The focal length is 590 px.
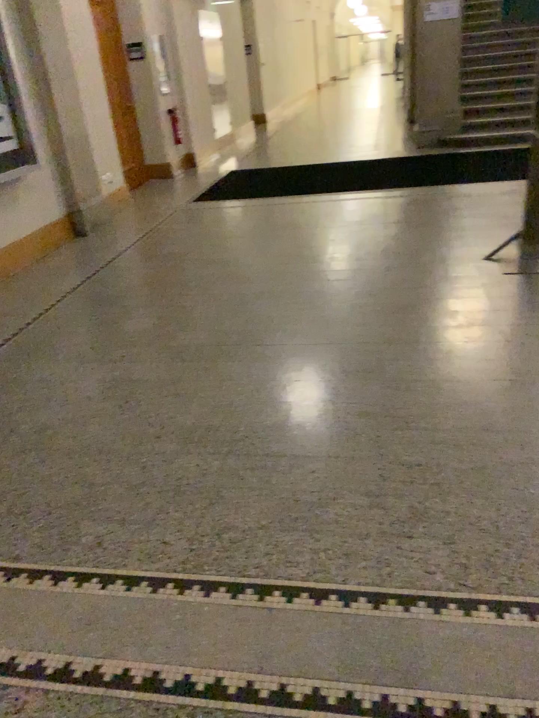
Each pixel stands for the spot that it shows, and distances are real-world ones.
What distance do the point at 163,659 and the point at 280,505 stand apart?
0.65 m

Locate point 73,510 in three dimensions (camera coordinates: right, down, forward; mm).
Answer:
(-698, 570, 2123)

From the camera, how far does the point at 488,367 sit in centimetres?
277

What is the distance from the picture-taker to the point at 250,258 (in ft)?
15.2

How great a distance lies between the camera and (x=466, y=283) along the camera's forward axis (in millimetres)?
3754

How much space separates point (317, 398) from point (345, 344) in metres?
0.55

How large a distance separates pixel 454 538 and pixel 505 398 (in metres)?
0.90

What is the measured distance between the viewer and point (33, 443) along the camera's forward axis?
2547 mm

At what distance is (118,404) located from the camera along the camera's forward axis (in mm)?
2783

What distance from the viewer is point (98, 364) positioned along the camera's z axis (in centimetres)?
318

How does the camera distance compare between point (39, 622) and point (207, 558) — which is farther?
point (207, 558)

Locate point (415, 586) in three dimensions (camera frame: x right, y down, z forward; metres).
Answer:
(0.42, 0.67, 1.68)

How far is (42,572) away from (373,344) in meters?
1.90

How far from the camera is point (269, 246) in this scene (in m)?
4.86

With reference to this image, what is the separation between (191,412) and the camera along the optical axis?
2.66 meters

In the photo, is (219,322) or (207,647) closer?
(207,647)

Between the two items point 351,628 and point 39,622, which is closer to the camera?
point 351,628

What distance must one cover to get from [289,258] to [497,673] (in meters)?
3.48

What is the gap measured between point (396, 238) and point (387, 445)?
2.80 metres

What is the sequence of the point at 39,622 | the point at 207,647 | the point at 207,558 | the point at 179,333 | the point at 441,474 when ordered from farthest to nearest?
the point at 179,333, the point at 441,474, the point at 207,558, the point at 39,622, the point at 207,647

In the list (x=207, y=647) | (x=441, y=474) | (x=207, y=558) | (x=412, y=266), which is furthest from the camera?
(x=412, y=266)

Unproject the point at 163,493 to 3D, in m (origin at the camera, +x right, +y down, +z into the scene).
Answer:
(-0.38, 0.52, 2.16)

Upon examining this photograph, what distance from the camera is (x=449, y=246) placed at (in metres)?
4.41
